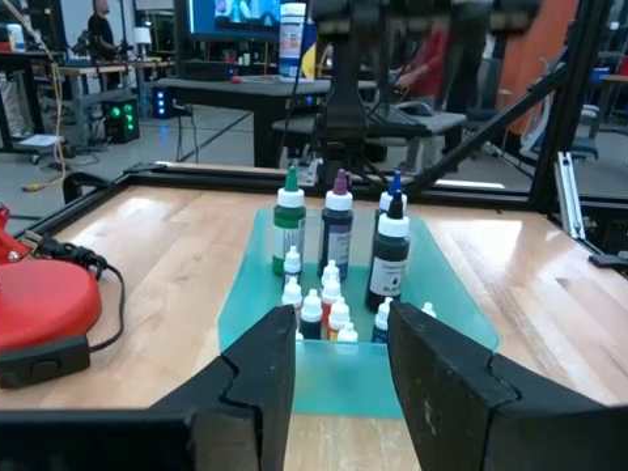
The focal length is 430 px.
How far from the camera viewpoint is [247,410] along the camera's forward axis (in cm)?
5.7

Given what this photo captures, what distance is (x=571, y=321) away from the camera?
1.414ft

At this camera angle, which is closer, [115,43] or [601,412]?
[601,412]

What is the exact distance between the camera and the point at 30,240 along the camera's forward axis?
465mm

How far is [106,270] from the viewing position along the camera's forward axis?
1.530ft

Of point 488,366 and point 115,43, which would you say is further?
point 115,43

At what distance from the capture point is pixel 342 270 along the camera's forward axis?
0.471m

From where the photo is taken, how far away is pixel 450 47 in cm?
34.5

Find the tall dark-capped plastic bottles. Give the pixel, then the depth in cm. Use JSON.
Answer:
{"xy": [391, 249], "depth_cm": 37.2}

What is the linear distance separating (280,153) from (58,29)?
12.086 feet

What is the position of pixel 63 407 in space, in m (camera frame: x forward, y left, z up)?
(0.289, 0.177, -0.122)

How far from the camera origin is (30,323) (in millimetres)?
330

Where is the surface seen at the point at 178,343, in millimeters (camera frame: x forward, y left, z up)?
(362, 118, -94)

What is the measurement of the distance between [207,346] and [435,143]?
0.867m

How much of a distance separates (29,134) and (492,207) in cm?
417.4

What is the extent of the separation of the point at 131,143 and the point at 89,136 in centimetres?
42.9

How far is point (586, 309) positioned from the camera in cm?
45.5

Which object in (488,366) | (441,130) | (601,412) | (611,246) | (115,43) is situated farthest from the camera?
(115,43)
